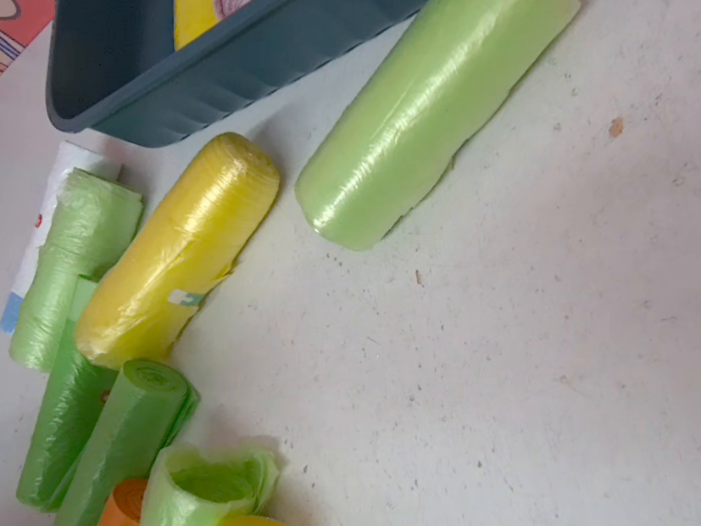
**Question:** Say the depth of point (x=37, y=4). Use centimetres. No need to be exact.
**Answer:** Approx. 71 cm.

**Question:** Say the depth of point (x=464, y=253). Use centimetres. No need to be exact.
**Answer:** Approx. 27 cm.

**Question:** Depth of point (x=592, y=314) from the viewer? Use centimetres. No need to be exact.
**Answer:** Approx. 22 cm.

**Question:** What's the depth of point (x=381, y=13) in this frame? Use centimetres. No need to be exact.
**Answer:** Approx. 32 cm.

